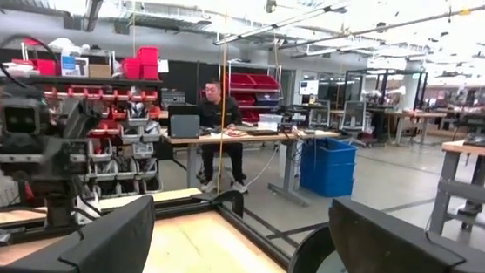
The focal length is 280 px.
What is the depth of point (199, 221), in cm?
67.3
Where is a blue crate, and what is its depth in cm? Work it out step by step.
Pixel: (329, 170)
Endpoints: (325, 196), (329, 138)
Size in the image = √((329 - 325)² + (196 - 138)²) = 58 px
True size ≈ 64.1 cm
Distance = focal length × true size / size in the image = 280 × 64.1 / 58 = 309.4 cm
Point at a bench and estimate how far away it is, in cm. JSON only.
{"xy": [255, 135], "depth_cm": 259.4}
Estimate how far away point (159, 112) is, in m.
2.262
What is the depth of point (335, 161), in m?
2.979
